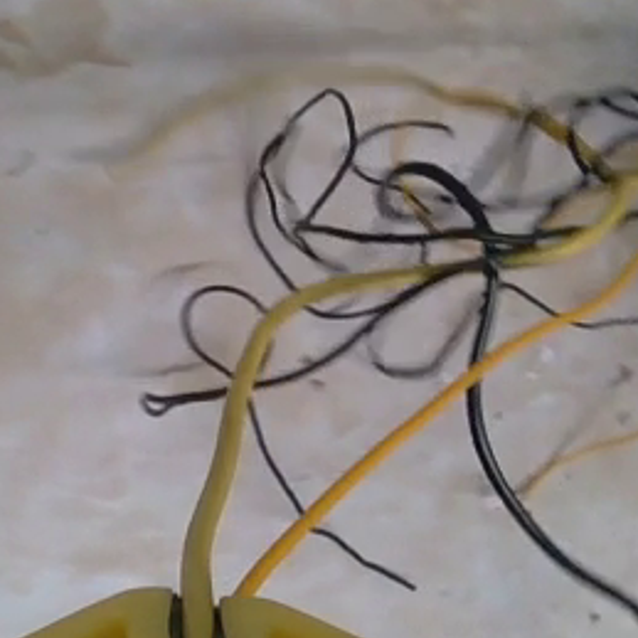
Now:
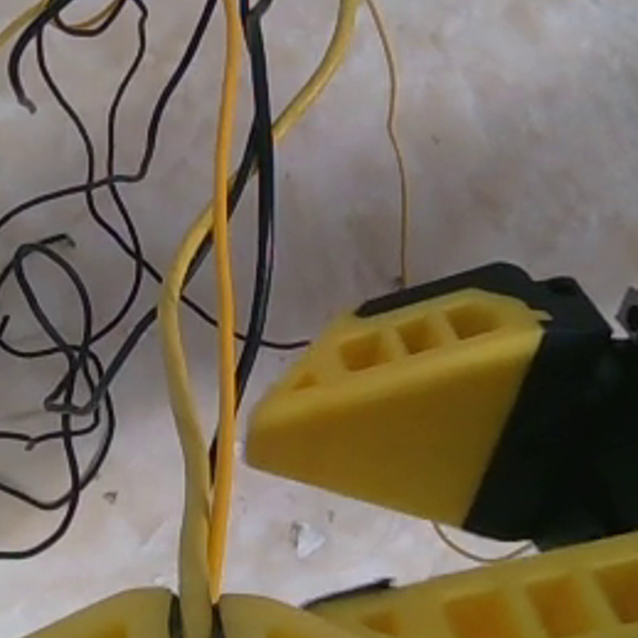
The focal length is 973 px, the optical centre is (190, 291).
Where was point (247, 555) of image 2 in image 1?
[435, 488]
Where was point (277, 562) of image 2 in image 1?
[461, 503]
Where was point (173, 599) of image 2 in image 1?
on the gripper
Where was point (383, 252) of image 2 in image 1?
out of view
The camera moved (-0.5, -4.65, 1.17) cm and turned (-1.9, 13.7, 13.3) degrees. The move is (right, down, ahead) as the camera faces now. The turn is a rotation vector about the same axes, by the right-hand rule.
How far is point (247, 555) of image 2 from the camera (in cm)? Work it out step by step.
In image 1: (435, 488)
Lens distortion: small
Corrected for the turn = (435, 488) rotated by (1.9, -13.7, -13.3) degrees = (232, 416)
Parallax in y = 416 - 555 = -139 px
Pixels from centre = 416 - 291 = 125 px
Depth = (focal length * move down - pixels from centre * move ahead) / parallax = (973 * (-4.65) - 125 * 1.17) / (-139) = (-4524.45 - 146.25) / (-139) = -4670.7 / (-139) = 33.6 cm
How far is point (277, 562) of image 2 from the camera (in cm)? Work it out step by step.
In image 1: (461, 503)
Lens distortion: small
Corrected for the turn = (461, 503) rotated by (1.9, -13.7, -13.3) degrees = (258, 423)
Parallax in y = 423 - 562 = -139 px
Pixels from centre = 423 - 291 = 132 px
Depth = (focal length * move down - pixels from centre * move ahead) / parallax = (973 * (-4.65) - 132 * 1.17) / (-139) = (-4524.45 - 154.44) / (-139) = -4678.89 / (-139) = 33.7 cm
